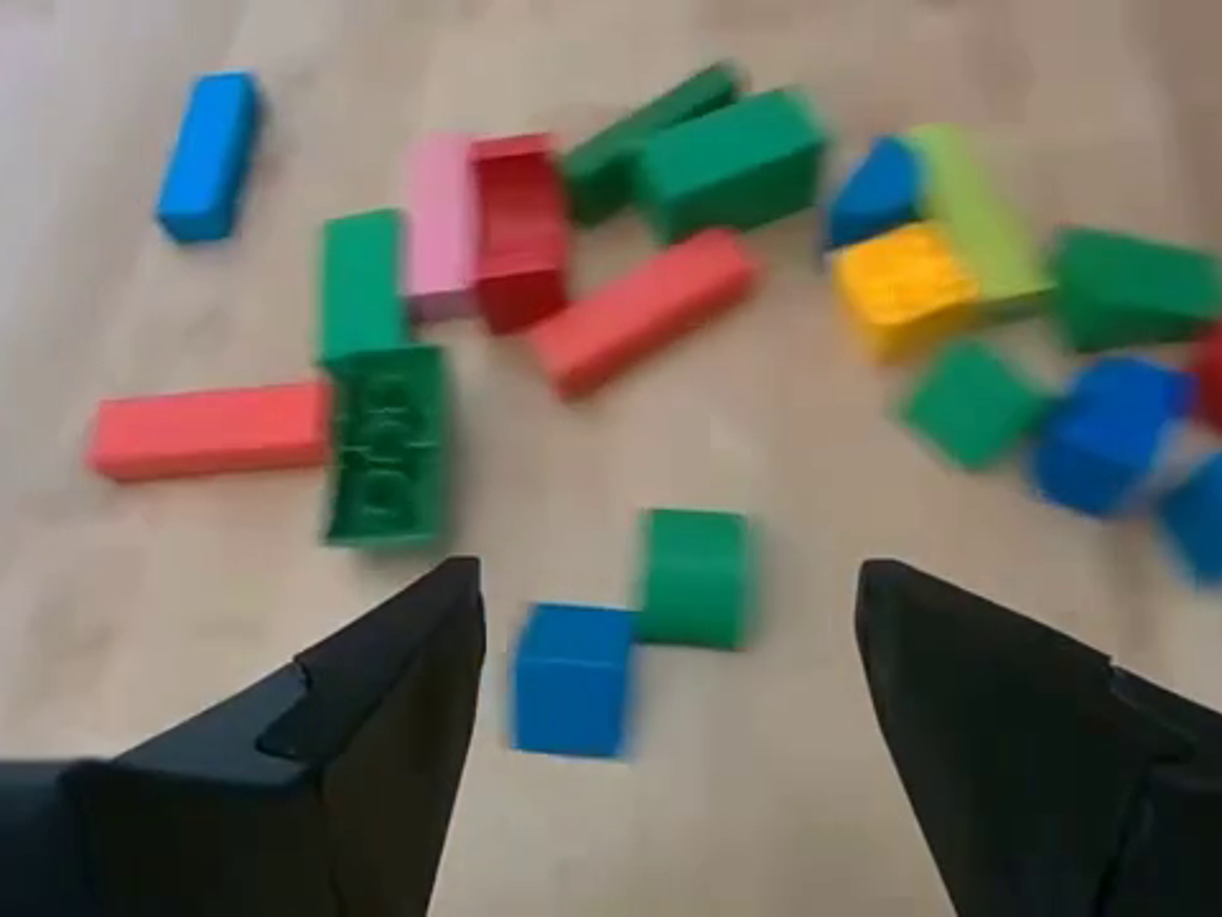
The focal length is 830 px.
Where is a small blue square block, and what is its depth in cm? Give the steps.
Pixel: (574, 653)
Edges: (567, 752), (575, 607)
Size in pixels = sqrt((575 - 567)^2 + (752 - 607)^2) = 145 px
Physical size ≈ 3.8 cm
Distance = focal length * physical size / size in pixels = 830 * 3.8 / 145 = 21.8 cm
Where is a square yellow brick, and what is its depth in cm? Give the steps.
Pixel: (907, 284)
Edges: (853, 315), (957, 262)
Size in pixels = sqrt((957 - 853)^2 + (315 - 262)^2) = 117 px
Physical size ≈ 3.5 cm
Distance = focal length * physical size / size in pixels = 830 * 3.5 / 117 = 24.8 cm
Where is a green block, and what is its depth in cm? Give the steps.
Pixel: (726, 174)
Edges: (643, 206), (823, 134)
Size in pixels = sqrt((823 - 643)^2 + (206 - 134)^2) = 194 px
Physical size ≈ 6.3 cm
Distance = focal length * physical size / size in pixels = 830 * 6.3 / 194 = 27.0 cm
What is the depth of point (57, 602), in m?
0.25
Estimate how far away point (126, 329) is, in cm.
29.5
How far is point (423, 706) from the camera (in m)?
0.08
